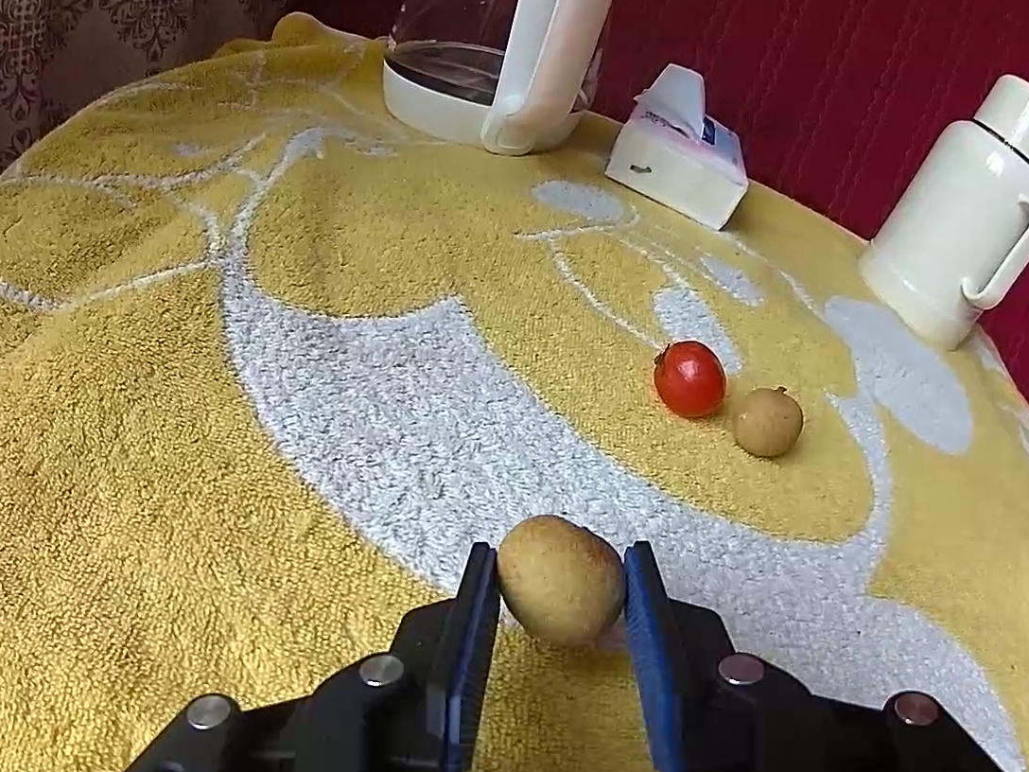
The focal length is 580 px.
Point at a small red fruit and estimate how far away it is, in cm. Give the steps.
Location: (688, 380)
Edges: (684, 340), (694, 420)
Span in the image = √((694 − 684)² + (420 − 340)²) = 81 px
Actual span ≈ 3.1 cm
Depth = focal length × actual span ÷ span in the image = 580 × 3.1 ÷ 81 = 22.2 cm
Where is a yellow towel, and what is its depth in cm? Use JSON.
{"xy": [94, 448], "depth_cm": 12.0}
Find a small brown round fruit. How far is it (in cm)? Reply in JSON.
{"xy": [769, 423], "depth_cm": 21.0}
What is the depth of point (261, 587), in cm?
11.8
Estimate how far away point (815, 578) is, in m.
0.184
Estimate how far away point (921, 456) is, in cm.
27.3
